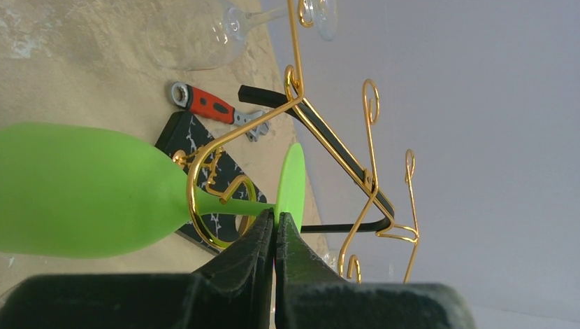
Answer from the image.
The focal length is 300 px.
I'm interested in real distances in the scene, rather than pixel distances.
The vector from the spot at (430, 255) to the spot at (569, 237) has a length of 32.0 centimetres.
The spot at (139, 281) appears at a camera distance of 3.3 centimetres.
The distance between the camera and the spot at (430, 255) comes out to 87.5 centimetres.
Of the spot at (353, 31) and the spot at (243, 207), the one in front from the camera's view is the spot at (243, 207).
